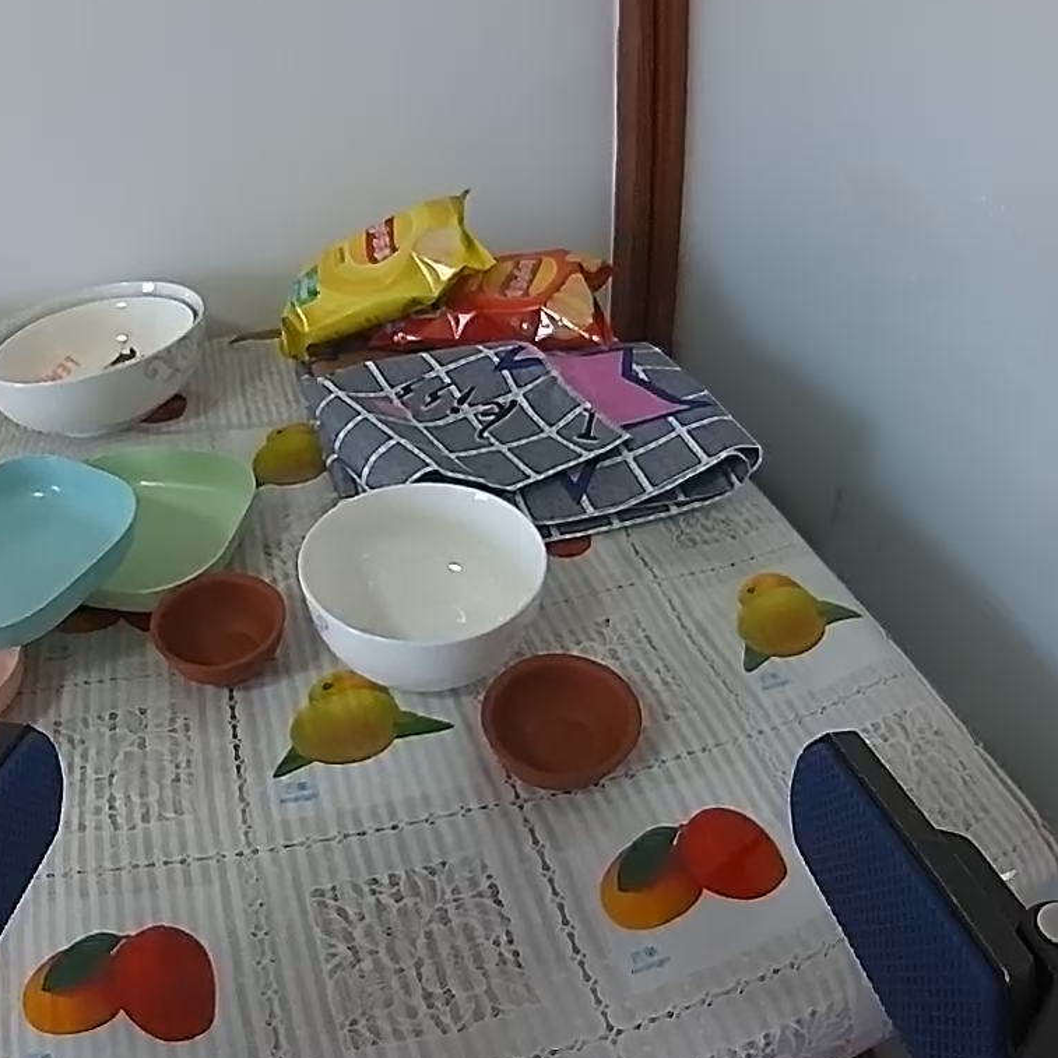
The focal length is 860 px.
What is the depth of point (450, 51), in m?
0.72
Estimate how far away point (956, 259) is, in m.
0.47
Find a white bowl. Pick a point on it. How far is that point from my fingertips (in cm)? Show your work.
Where the fingertips would meet: at (437, 723), depth ≈ 12.9 cm
White bowl: at (419, 584), depth ≈ 46.0 cm
Ahead = object depth − fingertip depth = 46.0 − 12.9 = 33.1 cm
Right of the fingertips ≈ -0.6 cm
Down from the fingertips ≈ 1.6 cm
Straight-line distance = √(ahead² + right² + down²) = √(33.1² + (-0.6)² + 1.6²) = 33.1 cm
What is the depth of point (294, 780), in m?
0.38
